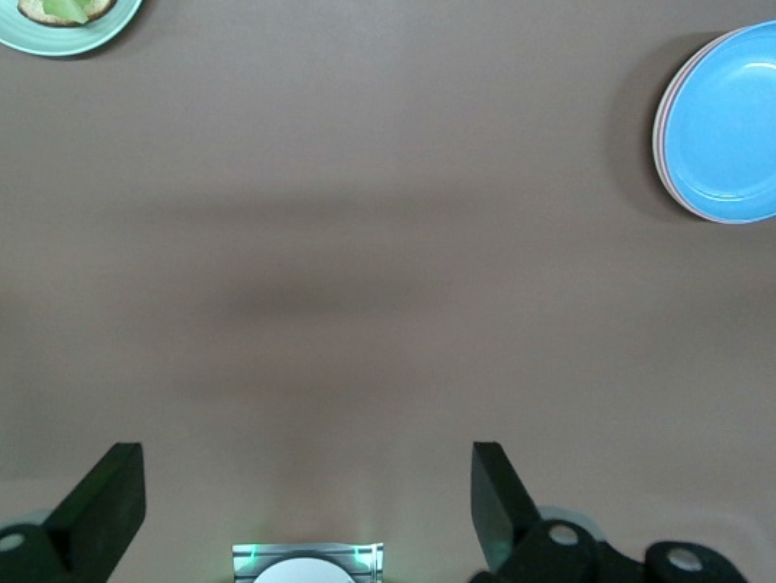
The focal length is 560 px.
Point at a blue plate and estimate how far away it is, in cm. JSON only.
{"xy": [730, 141], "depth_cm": 57.5}
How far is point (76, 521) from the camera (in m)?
0.11
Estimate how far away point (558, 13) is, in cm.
54.5
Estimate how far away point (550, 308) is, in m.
0.63
